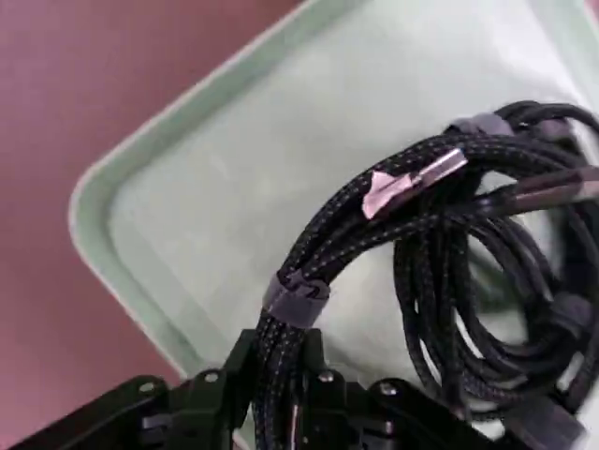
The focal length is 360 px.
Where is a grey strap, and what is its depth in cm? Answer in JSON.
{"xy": [296, 304], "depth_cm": 12.3}
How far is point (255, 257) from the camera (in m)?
0.20
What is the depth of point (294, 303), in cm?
12.2
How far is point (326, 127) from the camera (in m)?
0.19
